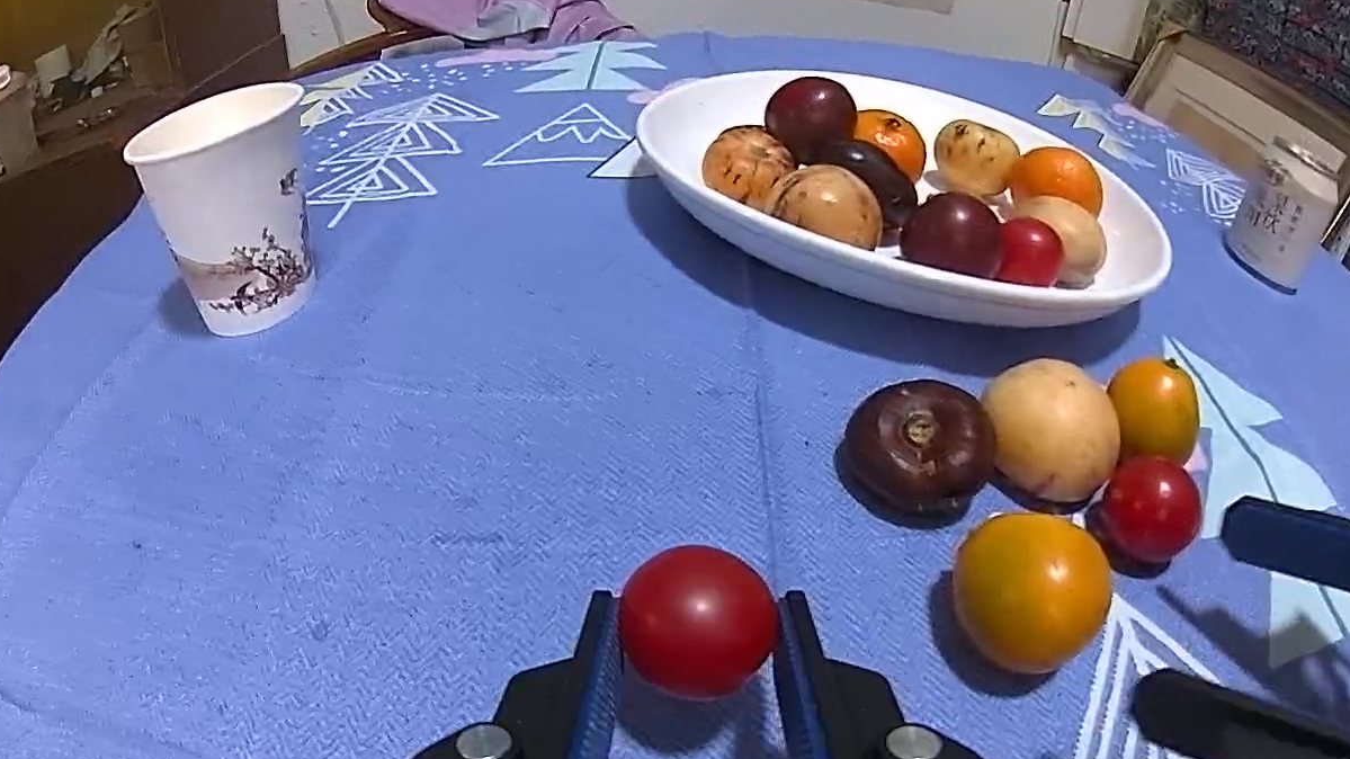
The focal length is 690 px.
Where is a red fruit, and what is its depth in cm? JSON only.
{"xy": [1028, 242], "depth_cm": 23.7}
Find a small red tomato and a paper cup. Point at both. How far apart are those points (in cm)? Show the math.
Small red tomato: at (696, 618), depth ≈ 10.9 cm
Paper cup: at (214, 167), depth ≈ 17.6 cm
Offset across the image ≈ 20.0 cm
Depth offset = 17.6 − 10.9 = 6.7 cm
Straight-line distance = √(offset across the image² + depth offset²) = √(20.0² + 6.7²) = 21.1 cm
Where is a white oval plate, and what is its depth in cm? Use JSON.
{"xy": [690, 115], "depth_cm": 32.8}
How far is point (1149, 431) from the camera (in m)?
0.181
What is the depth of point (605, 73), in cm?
44.0
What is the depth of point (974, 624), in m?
0.141
